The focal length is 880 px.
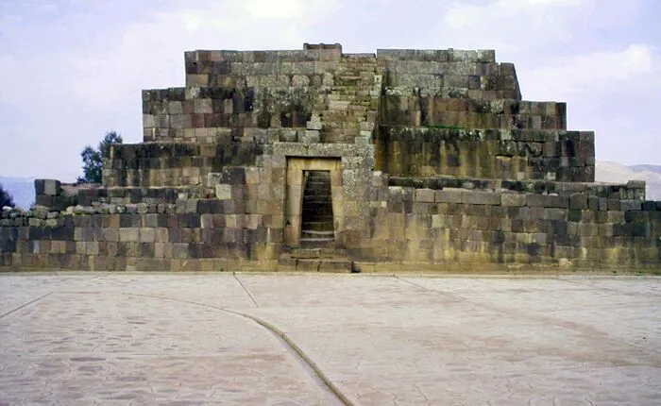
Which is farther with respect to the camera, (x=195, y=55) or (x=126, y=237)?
(x=195, y=55)

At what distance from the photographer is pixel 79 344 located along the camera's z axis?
32.0 feet

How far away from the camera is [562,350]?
30.5 feet

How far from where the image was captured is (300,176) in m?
20.1

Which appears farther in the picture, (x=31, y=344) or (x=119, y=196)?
(x=119, y=196)

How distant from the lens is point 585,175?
912 inches

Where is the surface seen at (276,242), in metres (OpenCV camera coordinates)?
(-1.22, 0.88, 19.88)

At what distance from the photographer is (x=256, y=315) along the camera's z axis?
40.0 ft

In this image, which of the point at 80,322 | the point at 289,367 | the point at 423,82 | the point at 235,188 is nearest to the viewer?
the point at 289,367

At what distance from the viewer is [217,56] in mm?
24625

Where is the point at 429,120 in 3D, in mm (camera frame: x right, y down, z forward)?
(2676, -2240, 23953)

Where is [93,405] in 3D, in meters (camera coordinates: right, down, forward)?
(-1.89, 1.62, 7.05)

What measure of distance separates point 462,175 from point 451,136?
105cm

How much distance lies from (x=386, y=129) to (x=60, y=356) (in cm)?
1498

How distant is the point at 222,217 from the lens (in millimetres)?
19969

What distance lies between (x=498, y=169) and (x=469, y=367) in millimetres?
15169

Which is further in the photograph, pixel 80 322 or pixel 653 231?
pixel 653 231

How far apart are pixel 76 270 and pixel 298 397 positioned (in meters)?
14.1

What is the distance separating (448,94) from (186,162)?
289 inches

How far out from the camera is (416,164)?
75.3 feet

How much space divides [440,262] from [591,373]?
12033 millimetres

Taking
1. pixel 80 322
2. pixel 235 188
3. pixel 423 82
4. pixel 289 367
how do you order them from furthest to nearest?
1. pixel 423 82
2. pixel 235 188
3. pixel 80 322
4. pixel 289 367

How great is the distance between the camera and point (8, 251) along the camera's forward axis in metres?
20.6
